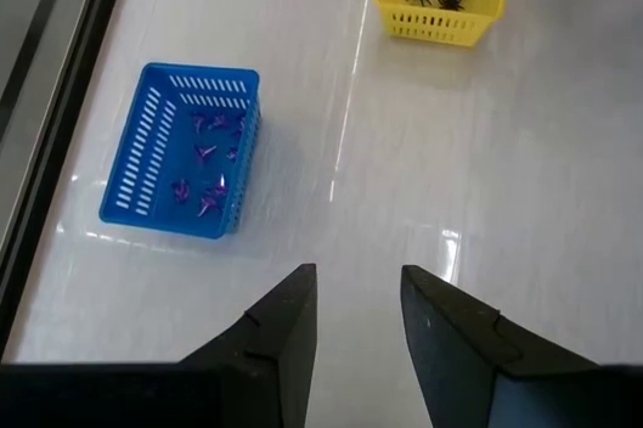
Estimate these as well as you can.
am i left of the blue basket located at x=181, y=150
no
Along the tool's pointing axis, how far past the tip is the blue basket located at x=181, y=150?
0.297m
